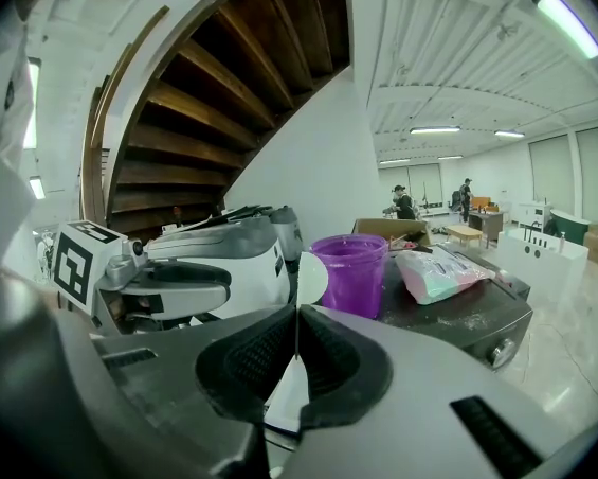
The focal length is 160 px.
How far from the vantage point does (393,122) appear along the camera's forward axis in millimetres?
2684

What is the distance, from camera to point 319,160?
4.979 ft

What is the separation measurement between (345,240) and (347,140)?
4.787ft

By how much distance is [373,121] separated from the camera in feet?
8.849

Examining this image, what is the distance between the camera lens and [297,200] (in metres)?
1.676

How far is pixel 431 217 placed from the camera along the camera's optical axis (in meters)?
4.268

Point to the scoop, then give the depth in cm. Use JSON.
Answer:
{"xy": [311, 278], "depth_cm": 13.2}

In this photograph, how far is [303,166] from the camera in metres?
1.562

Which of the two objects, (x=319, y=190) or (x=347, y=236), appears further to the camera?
(x=319, y=190)

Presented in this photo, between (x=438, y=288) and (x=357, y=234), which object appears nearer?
(x=438, y=288)

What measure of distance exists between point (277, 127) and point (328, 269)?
1.713 meters

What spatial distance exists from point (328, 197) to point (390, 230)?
2.364 ft

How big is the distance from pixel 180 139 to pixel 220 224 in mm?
905

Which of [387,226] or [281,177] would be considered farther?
[281,177]

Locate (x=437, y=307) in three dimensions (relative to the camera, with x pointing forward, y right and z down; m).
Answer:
(0.292, 0.320, 0.164)

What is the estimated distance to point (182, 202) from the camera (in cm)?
138.8

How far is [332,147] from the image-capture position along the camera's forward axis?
57.47 inches

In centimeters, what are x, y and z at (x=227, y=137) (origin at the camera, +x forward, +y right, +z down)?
(117.0, -63.0, -88.2)
